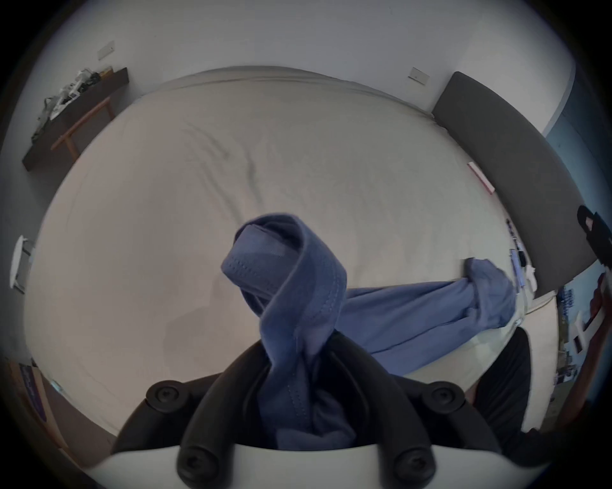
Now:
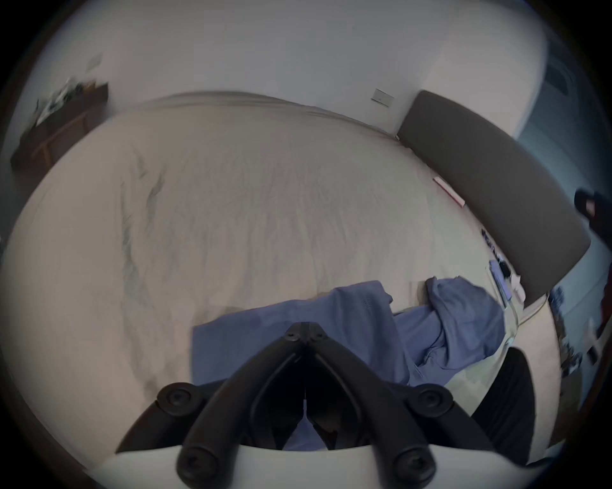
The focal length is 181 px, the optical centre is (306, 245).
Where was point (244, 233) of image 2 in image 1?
[347, 216]
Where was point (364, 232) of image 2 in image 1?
[424, 217]
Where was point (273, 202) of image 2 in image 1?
[359, 189]
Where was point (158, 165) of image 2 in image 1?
[232, 144]
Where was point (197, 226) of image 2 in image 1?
[306, 209]
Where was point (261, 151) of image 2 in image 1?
[330, 134]
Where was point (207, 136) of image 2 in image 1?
[271, 115]
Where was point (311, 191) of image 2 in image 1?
[383, 178]
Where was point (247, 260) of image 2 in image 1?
[355, 238]
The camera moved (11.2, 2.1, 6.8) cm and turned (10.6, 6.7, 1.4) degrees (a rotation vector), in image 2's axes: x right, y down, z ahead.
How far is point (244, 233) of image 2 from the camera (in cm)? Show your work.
Same point in image 1: (347, 216)
Lens distortion: small
With the camera's turn undone = (347, 216) rotated by (-10.6, -6.7, -1.4) degrees = (325, 249)
Disparity in x = 325 − 244 = 81 px
Pixels from centre = 325 − 306 = 19 px
Depth = (focal length × move right − pixels from centre × move ahead) / disparity = (181 × 11.2 − 19 × 6.8) / 81 = (2027.2 − 129.2) / 81 = 1898 / 81 = 23.4 cm
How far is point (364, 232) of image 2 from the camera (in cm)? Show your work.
Same point in image 1: (424, 217)
Lens distortion: too large to triangulate
Estimated depth ≈ 29.2 cm
